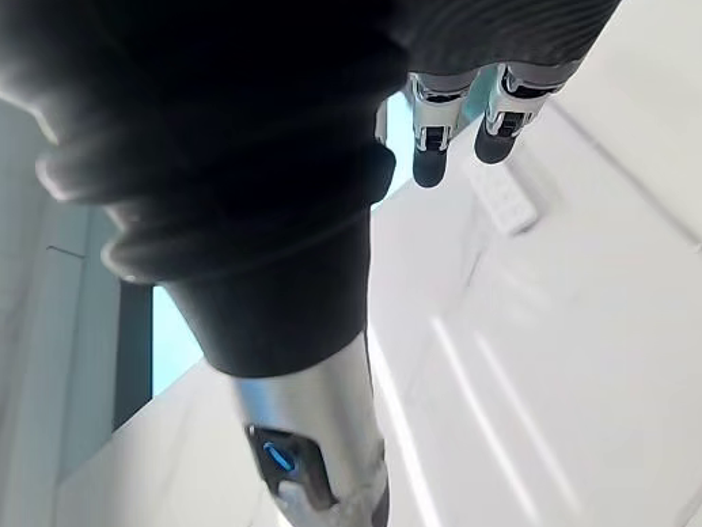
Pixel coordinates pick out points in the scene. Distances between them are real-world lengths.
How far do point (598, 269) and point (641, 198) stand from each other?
0.12 m

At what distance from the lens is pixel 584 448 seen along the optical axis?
0.59 metres

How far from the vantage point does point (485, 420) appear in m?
0.68

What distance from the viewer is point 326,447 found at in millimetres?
65

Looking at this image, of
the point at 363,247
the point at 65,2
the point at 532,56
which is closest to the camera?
the point at 65,2

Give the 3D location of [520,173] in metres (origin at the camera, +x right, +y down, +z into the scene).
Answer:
(0.314, -0.167, 0.799)

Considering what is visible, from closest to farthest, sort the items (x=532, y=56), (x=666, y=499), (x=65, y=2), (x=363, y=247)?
(x=65, y=2), (x=363, y=247), (x=532, y=56), (x=666, y=499)

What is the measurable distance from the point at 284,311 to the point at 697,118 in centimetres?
84.6

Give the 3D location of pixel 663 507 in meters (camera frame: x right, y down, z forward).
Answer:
(0.386, 0.302, 0.518)

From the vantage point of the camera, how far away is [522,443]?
635mm

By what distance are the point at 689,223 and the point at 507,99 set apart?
65.5cm

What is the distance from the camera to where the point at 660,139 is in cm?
68.6

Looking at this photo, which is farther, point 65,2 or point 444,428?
point 444,428

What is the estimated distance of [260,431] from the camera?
2.55 inches

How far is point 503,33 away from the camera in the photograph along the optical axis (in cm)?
8.7

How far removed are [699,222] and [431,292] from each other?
0.41 meters

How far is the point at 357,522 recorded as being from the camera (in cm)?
7.2

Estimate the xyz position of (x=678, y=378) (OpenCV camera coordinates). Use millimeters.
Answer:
(426, 151, 558)

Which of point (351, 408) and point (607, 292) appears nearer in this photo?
point (351, 408)

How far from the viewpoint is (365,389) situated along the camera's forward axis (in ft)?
0.23

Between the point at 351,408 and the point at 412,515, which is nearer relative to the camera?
the point at 351,408

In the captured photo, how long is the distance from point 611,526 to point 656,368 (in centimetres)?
21.4

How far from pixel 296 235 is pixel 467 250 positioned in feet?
2.59
